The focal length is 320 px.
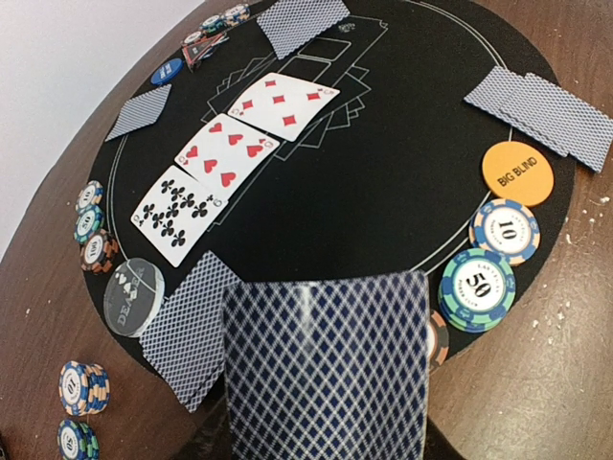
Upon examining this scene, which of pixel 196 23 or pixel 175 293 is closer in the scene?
pixel 175 293

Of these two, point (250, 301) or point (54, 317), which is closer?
point (250, 301)

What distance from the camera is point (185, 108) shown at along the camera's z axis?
0.977 ft

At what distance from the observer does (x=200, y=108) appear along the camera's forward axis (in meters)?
0.29

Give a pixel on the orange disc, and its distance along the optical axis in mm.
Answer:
(517, 172), 170 mm

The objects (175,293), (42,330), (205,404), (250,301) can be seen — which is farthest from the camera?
(42,330)

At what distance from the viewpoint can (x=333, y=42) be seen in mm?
278

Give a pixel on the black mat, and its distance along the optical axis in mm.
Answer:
(402, 192), 192 mm

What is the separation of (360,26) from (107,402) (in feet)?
1.34

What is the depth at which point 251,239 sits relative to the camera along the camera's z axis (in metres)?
0.21

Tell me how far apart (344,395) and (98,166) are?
380 mm

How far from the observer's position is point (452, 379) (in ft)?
0.47

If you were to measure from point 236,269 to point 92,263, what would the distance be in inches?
5.58

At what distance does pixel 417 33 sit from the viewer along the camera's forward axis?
0.833ft

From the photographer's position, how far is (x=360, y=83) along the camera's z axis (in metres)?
0.24

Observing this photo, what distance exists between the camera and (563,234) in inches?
6.04

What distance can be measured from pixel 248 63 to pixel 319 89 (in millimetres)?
107

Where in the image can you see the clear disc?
(132,296)

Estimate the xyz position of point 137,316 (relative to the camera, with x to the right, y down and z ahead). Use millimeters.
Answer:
(-126, 55, 201)

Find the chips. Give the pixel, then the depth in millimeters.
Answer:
[505,231], 157 millimeters

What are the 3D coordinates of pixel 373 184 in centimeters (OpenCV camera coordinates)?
(3.7, -3.5, 19.9)
